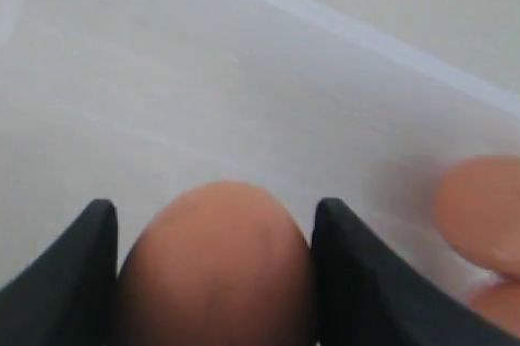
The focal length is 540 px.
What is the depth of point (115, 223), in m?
0.115
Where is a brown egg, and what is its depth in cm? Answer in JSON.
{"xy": [215, 303], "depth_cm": 9.4}
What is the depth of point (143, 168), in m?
0.197
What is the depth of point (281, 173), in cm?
21.6
